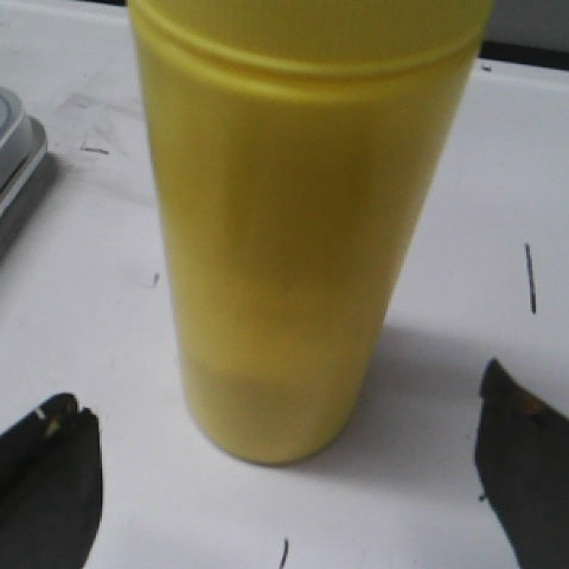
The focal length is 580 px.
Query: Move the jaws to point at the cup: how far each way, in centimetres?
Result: Right 0.2 centimetres, up 6.2 centimetres
